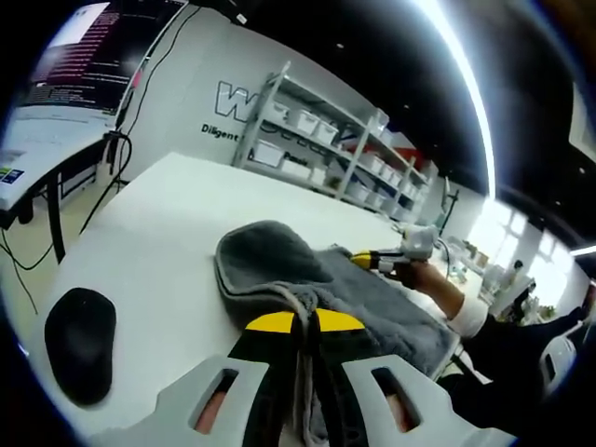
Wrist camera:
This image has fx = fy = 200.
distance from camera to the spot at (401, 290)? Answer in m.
0.405 m
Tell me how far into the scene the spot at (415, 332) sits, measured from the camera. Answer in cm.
24.3 cm
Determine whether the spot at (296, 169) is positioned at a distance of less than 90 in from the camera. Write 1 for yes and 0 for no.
0
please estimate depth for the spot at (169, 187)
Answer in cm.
39.8 cm
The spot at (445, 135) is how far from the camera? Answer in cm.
301.0 cm
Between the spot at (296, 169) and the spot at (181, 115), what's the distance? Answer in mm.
1905 mm
